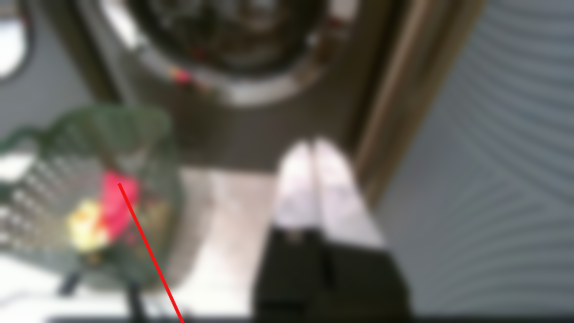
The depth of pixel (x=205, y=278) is seventy-four centimetres.
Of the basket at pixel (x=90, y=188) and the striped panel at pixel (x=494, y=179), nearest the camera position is the striped panel.
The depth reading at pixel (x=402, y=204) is thirty-nine centimetres.
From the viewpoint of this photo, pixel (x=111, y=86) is seventy-nine centimetres away.
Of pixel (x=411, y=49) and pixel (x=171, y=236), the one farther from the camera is pixel (x=171, y=236).
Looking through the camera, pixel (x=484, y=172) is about twenty-four centimetres away.
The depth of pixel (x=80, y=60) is seventy-two centimetres.
